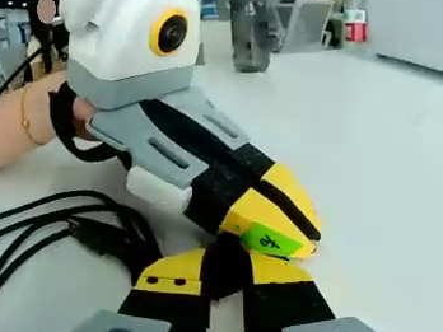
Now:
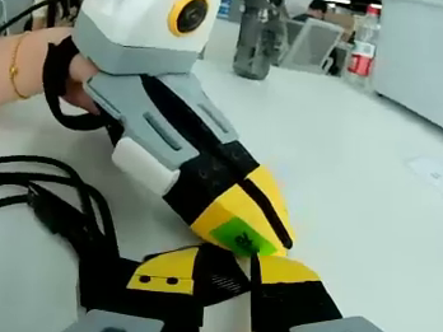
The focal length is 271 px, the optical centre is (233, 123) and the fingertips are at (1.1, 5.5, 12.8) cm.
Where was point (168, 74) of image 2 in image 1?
[166, 94]
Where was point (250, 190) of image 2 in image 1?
[266, 191]
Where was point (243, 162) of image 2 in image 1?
[257, 164]
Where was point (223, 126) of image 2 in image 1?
[231, 131]
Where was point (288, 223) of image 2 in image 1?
[313, 216]
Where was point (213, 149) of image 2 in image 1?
[224, 158]
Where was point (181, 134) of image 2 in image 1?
[188, 150]
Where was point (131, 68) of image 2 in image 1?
[127, 98]
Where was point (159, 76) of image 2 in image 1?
[159, 98]
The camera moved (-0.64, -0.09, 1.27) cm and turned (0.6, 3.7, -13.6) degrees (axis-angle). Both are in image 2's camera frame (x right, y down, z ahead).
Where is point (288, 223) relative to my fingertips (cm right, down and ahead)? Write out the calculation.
In image 1: (313, 216)
Lens distortion: noticeable, but triangulation still works here
With the camera's turn undone = (313, 216) rotated by (-0.6, -3.7, 13.6) degrees = (271, 232)
Shift in x = 271 - 288 = -17 px
Pixels from centre = 271 - 233 = 38 px
Depth = (focal length × move right - pixels from centre × move ahead) / shift = (271 × (-0.64) - 38 × 1.27) / (-17) = (-173.44 - 48.26) / (-17) = -221.7 / (-17) = 13.0 cm
Right of the camera ≈ 2.8 cm
Down from the camera ≈ 5.1 cm
Offset = (right, down, depth) - fingertips = (2.8, 5.1, 13.0) - (1.1, 5.5, 12.8) = (1.7, -0.4, 0.2) cm
Would the fingertips close on that exact spot? yes
